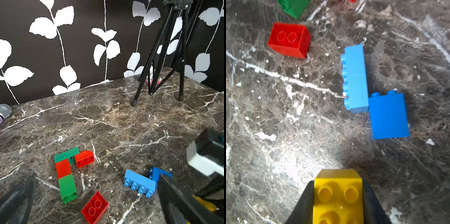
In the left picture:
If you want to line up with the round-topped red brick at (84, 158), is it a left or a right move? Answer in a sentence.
The round-topped red brick at (84, 158) is positioned to the gripper's left.
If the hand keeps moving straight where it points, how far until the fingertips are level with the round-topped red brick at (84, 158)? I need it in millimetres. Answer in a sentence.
The fingertips would draw even with the round-topped red brick at (84, 158) after a forward move of 165 mm.
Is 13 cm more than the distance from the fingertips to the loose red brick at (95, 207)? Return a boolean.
false
